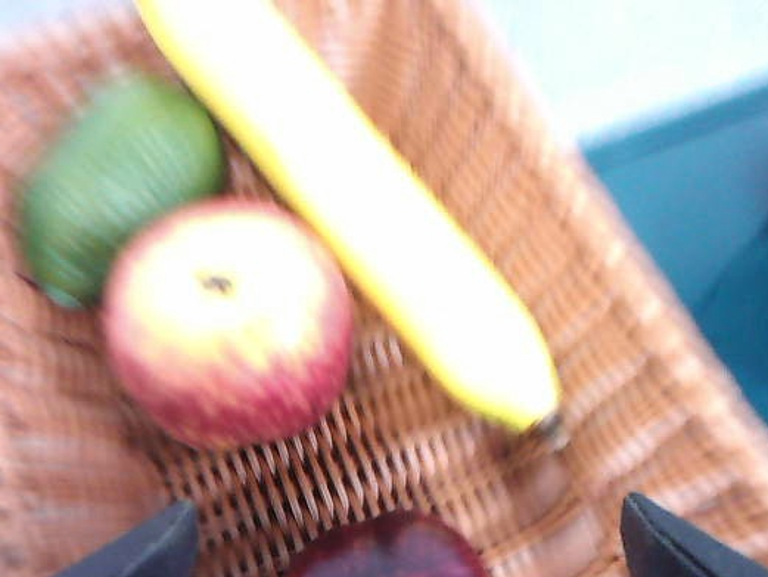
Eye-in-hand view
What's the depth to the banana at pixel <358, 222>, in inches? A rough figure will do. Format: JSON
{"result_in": 8}
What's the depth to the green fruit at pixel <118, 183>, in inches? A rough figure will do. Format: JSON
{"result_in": 8}
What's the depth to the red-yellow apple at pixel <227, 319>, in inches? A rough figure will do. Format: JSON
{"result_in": 7}
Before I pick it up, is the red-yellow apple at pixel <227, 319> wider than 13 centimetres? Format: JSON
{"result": false}
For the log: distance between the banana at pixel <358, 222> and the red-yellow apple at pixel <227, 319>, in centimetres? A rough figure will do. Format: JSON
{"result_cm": 6}
